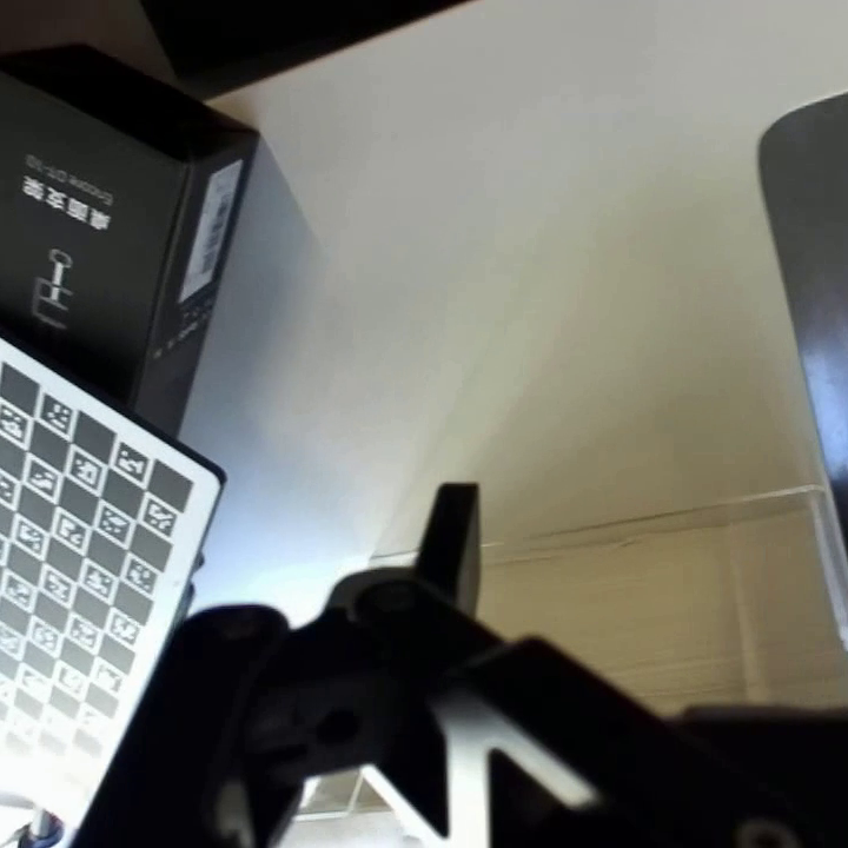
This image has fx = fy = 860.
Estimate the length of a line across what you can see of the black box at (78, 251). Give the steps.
Real size ≈ 12.9 cm
Edge pixels: (50, 356), (128, 68)
Size in pixels = √((128 - 50)² + (356 - 68)²) = 298 px
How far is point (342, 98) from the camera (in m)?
0.378
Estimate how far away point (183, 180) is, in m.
0.336
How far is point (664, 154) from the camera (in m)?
0.374
